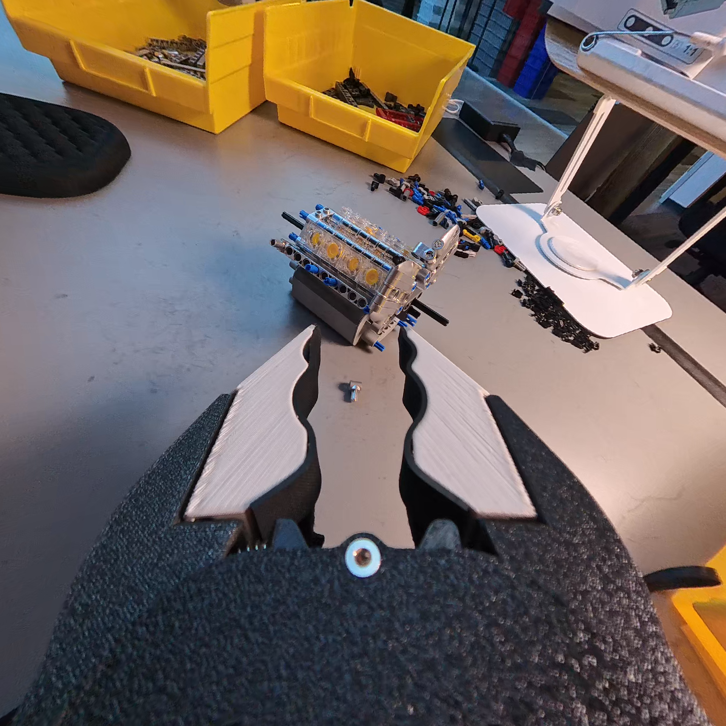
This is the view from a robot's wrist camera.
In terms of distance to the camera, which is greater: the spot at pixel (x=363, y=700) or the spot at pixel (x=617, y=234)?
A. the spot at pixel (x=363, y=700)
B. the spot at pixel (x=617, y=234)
B.
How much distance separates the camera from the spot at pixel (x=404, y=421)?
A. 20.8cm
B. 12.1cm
A.
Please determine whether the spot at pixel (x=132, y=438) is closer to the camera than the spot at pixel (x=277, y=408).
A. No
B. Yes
A.
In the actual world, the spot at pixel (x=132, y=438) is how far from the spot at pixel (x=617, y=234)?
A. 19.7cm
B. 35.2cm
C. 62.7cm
C.
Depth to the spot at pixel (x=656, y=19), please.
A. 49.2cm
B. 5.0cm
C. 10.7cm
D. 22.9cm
D.
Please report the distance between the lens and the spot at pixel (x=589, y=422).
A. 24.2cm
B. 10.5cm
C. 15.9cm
A.
